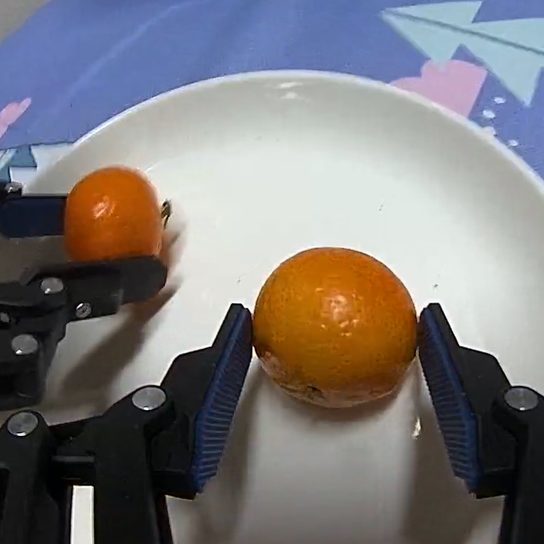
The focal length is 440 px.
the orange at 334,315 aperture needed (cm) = 4.3
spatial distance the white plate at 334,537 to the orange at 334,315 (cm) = 7.7
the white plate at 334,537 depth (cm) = 10.8
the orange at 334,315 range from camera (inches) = 4.0
